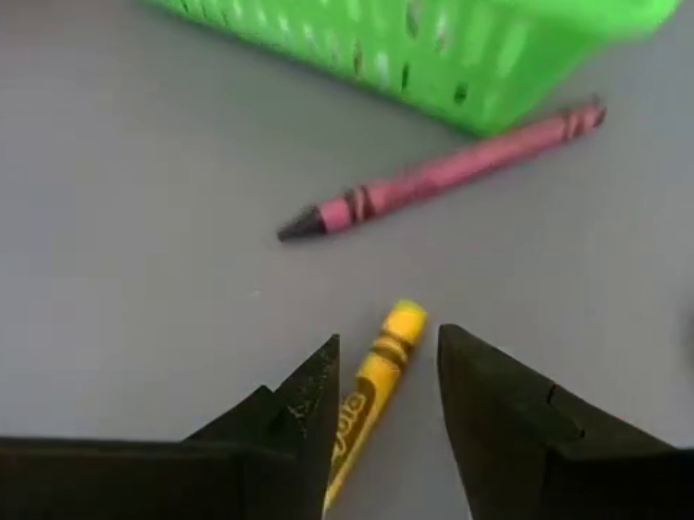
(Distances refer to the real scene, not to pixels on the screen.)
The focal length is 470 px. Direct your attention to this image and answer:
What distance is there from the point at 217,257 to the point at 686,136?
5.19 inches

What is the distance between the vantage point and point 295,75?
0.14 m

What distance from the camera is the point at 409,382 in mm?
113

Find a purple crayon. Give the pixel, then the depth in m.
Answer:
(447, 171), 0.121 m

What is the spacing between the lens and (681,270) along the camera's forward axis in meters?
0.12

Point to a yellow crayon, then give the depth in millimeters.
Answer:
(372, 390), 105 millimeters

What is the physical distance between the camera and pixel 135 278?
0.401 ft

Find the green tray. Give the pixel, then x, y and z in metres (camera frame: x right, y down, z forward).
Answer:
[447, 52], at (0.021, -0.044, 0.101)

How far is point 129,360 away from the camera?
116 mm

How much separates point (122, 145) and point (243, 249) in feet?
0.16

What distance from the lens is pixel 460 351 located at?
0.290ft

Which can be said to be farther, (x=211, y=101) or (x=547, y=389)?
(x=211, y=101)

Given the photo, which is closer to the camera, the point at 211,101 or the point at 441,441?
the point at 441,441

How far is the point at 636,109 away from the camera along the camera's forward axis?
0.13 meters

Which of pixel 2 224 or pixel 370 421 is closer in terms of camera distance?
pixel 370 421

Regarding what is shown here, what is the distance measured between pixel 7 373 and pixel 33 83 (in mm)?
88

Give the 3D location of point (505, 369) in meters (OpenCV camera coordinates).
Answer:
(0.027, 0.019, 0.081)

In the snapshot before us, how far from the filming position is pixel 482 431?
78mm

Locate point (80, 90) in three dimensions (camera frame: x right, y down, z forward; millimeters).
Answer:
(-81, -52, 139)

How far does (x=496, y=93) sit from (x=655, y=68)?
6.5 cm
